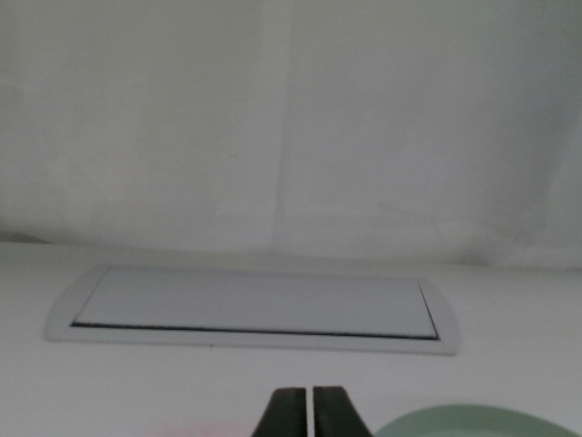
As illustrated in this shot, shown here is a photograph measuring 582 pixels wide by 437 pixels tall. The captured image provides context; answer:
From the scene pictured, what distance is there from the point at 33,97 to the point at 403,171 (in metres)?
0.348

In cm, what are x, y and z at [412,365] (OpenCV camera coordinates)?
(9.2, 11.1, 40.8)

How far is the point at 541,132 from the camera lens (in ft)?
1.677

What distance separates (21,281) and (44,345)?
0.106 meters

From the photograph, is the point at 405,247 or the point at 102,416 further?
the point at 405,247

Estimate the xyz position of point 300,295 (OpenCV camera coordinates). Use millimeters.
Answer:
(8, 70, 495)

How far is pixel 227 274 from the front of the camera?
52.5cm

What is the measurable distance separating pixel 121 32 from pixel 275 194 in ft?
0.647

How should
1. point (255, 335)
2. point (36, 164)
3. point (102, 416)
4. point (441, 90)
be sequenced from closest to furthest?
point (102, 416) → point (255, 335) → point (441, 90) → point (36, 164)

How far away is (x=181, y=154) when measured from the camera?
1.749 ft

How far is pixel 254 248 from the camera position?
22.65 inches

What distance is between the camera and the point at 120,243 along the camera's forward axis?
581 mm

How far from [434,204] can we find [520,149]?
9.8cm

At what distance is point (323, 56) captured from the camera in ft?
1.579

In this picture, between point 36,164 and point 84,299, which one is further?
point 36,164

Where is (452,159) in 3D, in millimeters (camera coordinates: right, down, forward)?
(158, -58, 526)

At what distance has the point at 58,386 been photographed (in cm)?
37.6

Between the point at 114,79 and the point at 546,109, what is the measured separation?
0.395 meters

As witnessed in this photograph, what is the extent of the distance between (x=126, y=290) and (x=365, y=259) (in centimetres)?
23.7

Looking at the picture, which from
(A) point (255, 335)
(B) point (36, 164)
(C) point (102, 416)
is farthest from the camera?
(B) point (36, 164)

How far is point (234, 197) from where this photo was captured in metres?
0.551

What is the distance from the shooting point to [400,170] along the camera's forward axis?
532 millimetres

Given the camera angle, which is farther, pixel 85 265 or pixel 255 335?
pixel 85 265
